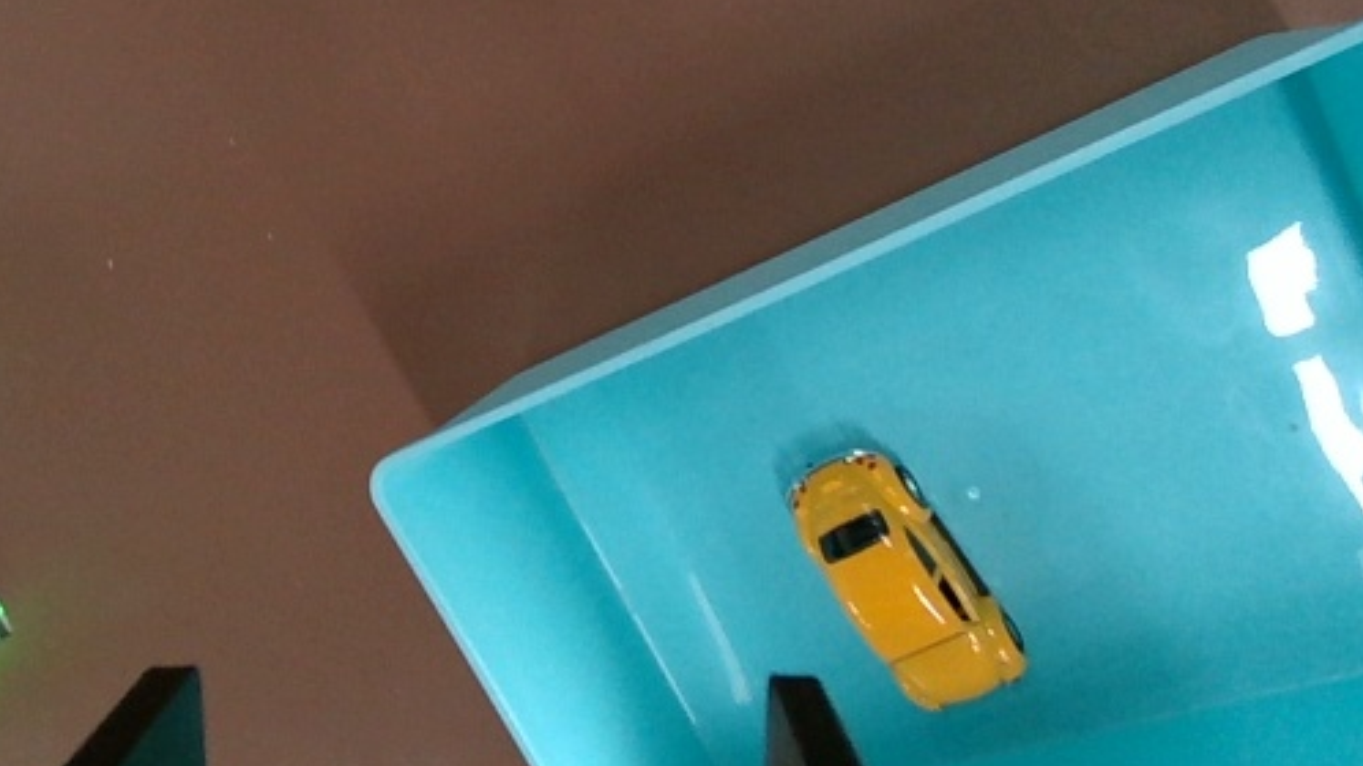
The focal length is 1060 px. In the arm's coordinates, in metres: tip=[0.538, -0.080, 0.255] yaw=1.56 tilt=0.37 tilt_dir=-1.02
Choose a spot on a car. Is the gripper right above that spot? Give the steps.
Car: at (907, 581)
Going straight down, the gripper lands at: (734, 289)
Gap right in the picture ≈ 0.068 m
Gap up in the picture ≈ -0.096 m
Picture right, in the arm's axes = (cos(yaw), sin(yaw)) = (cos(1.56), sin(1.56)) = (0.011, 1.000)
Picture up, in the arm's axes = (-sin(yaw), cos(yaw)) = (-1.000, 0.011)
Move = gap right * picture right + gap up * picture up = 0.068 * (0.011, 1.000) + (-0.096) * (-1.000, 0.011) = (0.097, 0.067) m
Goal = tip + move = (0.538, -0.080) + (0.097, 0.067) = (0.635, -0.013) m
Distance to move = sqrt(0.097^2 + 0.067^2) = 0.118 m
Lined up (within 0.02 m)? 0.118 >= 0.02, so no
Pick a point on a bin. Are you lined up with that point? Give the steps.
Bin: at (611, 564)
Going straight down, the gripper lands at: (734, 289)
Gap right in the picture ≈ -0.050 m
Gap up in the picture ≈ -0.131 m
Picture right, in the arm's axes = (cos(yaw), sin(yaw)) = (cos(1.56), sin(1.56)) = (0.011, 1.000)
Picture up, in the arm's axes = (-sin(yaw), cos(yaw)) = (-1.000, 0.011)
Move = gap right * picture right + gap up * picture up = -0.050 * (0.011, 1.000) + (-0.131) * (-1.000, 0.011) = (0.130, -0.051) m
Goal = tip + move = (0.538, -0.080) + (0.130, -0.051) = (0.668, -0.131) m
Distance to move = sqrt(0.130^2 + (-0.051)^2) = 0.140 m
Lined up (within 0.02 m)? 0.140 >= 0.02, so no
